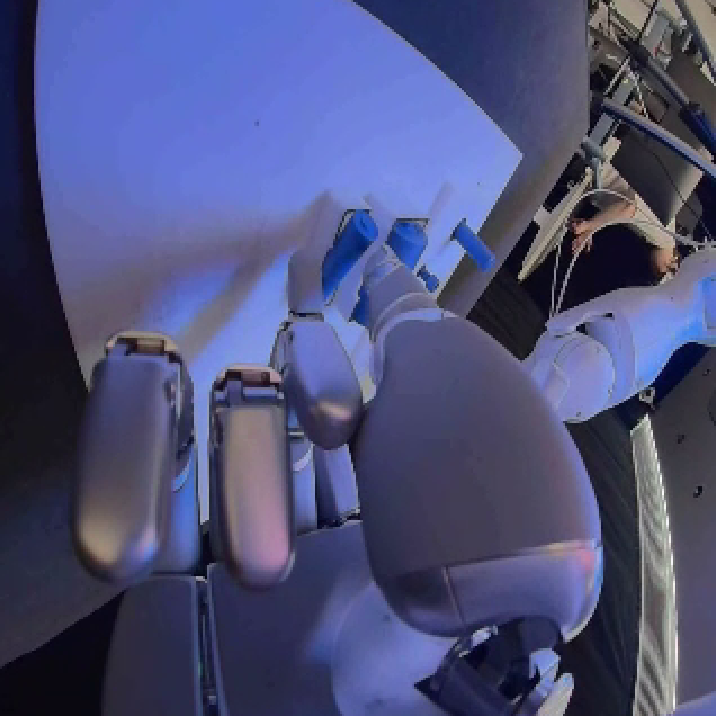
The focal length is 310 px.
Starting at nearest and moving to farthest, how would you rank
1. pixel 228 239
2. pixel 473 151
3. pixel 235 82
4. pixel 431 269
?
pixel 235 82 → pixel 228 239 → pixel 473 151 → pixel 431 269

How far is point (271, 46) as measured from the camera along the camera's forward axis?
0.071m

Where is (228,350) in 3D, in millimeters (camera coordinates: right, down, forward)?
(-71, -3, 157)

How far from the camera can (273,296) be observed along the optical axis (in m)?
0.155

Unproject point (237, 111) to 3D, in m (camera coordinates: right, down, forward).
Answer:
(-0.038, -0.062, 0.079)

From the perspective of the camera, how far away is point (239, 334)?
155 millimetres

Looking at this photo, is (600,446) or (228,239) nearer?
(228,239)

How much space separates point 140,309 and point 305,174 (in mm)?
79

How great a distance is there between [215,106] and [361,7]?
59 mm

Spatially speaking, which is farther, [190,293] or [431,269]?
[431,269]

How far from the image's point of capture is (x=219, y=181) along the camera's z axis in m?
0.091

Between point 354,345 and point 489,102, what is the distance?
0.199 metres

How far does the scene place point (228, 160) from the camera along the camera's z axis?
0.089 m

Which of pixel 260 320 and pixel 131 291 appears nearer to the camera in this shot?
pixel 131 291

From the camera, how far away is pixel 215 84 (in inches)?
2.69

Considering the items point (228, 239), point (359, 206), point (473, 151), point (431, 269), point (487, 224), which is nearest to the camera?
point (228, 239)

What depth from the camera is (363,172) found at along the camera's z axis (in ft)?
0.456

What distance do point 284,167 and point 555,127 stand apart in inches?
16.11

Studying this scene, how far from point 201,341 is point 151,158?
0.080 meters

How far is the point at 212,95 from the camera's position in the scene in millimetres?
70

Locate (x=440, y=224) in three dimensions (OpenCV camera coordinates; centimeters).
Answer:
(6.7, -8.8, 23.4)

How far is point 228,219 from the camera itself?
104 mm

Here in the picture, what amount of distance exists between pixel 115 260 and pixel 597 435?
2.712 metres
